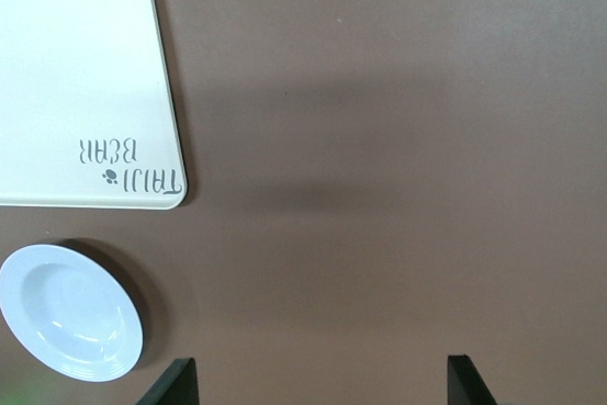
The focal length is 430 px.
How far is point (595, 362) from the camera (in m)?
0.487
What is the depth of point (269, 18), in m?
0.425
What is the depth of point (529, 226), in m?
0.447
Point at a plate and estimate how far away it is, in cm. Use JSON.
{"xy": [65, 307], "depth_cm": 60.5}
